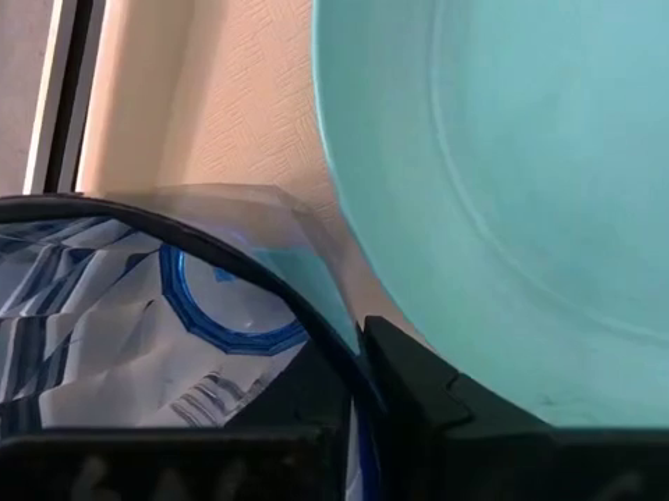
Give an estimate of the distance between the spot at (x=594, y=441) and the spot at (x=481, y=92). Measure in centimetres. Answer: 13.9cm.
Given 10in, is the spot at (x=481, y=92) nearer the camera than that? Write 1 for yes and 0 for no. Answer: 1
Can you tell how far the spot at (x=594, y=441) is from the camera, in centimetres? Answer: 3.5cm.
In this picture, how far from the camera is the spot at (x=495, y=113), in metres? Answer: 0.154m.
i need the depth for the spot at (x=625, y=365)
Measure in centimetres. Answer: 15.0cm.
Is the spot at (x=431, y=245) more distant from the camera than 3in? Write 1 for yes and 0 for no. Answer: 1
